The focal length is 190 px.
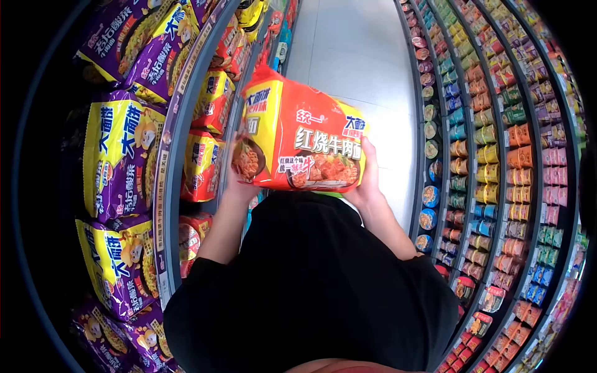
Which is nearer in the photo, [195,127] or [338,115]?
[338,115]

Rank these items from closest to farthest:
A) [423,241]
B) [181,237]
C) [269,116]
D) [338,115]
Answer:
[269,116]
[338,115]
[181,237]
[423,241]

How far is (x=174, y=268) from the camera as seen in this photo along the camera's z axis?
0.324 m

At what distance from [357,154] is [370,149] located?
28 millimetres

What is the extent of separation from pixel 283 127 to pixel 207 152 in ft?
1.333

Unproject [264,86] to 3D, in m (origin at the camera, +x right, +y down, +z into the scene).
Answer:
(-0.046, -0.125, 0.202)

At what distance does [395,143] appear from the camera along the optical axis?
1.920 m

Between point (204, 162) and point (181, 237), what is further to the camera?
point (204, 162)

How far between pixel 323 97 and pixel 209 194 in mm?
485

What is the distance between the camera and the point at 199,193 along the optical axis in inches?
20.52

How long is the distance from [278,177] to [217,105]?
467 millimetres

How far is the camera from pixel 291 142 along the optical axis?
0.222m

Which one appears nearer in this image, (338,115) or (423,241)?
(338,115)

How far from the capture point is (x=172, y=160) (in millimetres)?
313

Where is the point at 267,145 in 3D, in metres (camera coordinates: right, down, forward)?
(-0.039, -0.049, 0.207)

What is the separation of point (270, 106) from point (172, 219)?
30.4cm

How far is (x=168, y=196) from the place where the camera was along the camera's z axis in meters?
0.313

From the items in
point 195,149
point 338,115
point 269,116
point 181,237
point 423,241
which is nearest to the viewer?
point 269,116

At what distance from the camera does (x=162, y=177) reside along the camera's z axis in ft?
0.979

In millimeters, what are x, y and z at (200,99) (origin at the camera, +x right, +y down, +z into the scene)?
(-333, -295, 508)

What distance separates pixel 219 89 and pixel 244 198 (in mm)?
393

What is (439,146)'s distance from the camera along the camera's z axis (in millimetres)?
1384

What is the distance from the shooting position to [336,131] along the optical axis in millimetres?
266
